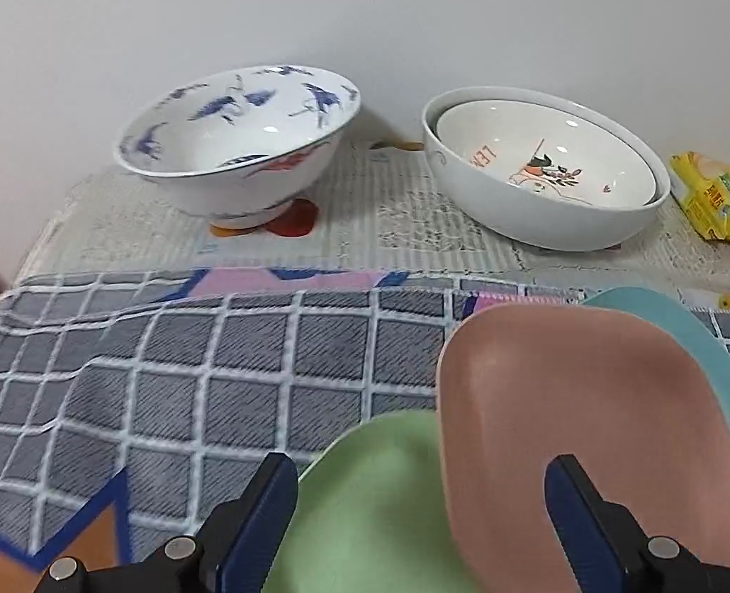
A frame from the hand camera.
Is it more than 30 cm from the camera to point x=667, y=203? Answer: Yes
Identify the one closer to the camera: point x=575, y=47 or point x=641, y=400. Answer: Point x=641, y=400
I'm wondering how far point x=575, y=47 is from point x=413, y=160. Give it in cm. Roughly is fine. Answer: 20 cm
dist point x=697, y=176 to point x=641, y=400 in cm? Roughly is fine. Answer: 30 cm
